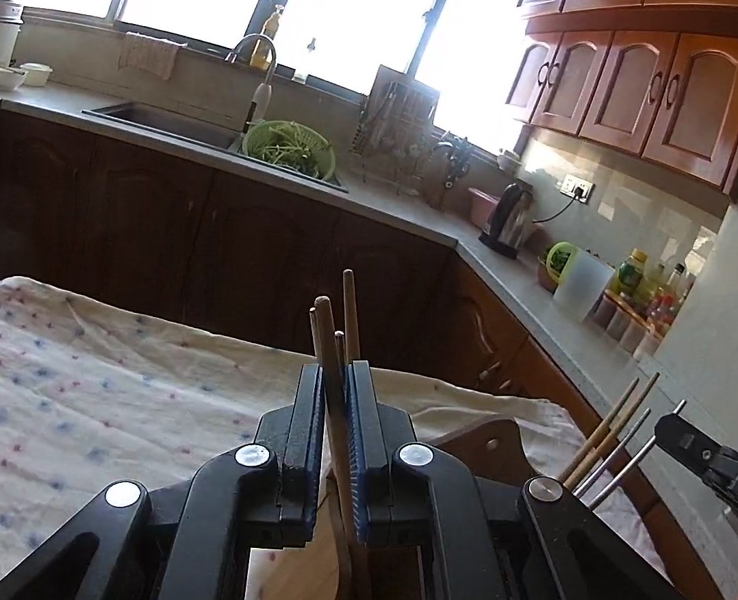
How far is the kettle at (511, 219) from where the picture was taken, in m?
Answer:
It's roughly 1.298 metres from the lens.
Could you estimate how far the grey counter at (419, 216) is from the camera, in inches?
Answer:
Approximately 51.5 inches.
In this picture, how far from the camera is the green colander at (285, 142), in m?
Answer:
1.278 metres or so.
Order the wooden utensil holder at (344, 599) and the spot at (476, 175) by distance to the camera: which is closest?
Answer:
I'd say the wooden utensil holder at (344, 599).
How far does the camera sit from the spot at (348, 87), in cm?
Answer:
Approximately 159.3 centimetres.
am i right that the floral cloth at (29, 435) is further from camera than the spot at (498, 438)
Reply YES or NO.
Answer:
YES
